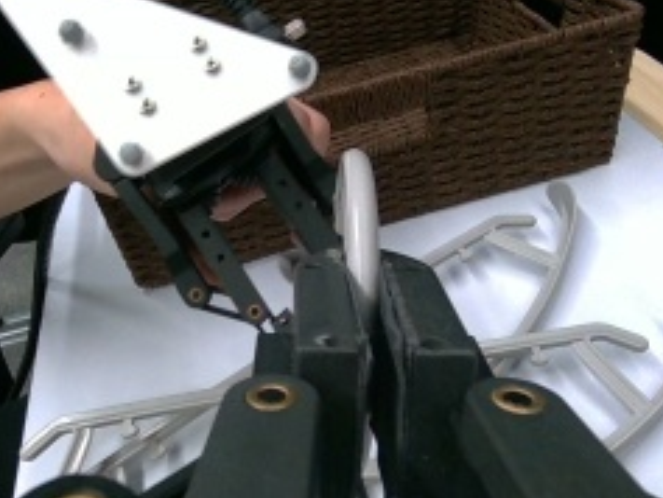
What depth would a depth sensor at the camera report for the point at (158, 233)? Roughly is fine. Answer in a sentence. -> That's 230 millimeters.
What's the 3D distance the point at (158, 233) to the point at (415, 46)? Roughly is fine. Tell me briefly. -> Around 504 millimeters.
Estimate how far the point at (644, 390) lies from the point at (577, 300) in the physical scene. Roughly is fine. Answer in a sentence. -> I get 70 millimeters.
